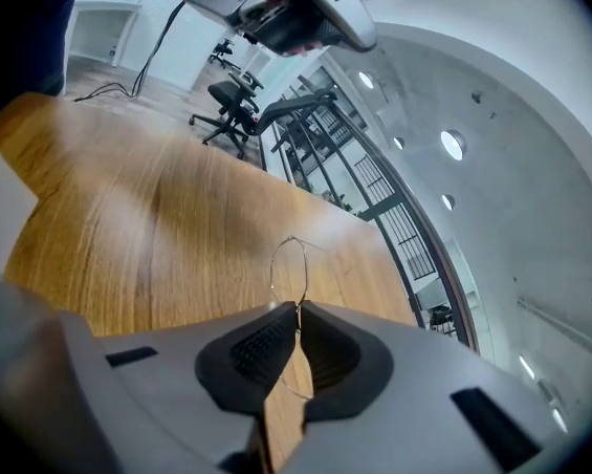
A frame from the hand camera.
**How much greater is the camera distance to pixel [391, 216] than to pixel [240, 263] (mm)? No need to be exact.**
5282 mm

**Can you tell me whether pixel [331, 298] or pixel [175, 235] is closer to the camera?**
Pixel [175, 235]

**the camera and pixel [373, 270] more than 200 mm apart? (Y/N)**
Y

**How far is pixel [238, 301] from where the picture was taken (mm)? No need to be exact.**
136 mm

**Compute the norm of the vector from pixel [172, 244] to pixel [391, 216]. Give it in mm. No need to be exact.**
6538 mm

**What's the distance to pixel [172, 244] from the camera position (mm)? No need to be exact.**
114 mm

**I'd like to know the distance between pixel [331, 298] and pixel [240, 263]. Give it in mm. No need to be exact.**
146 mm

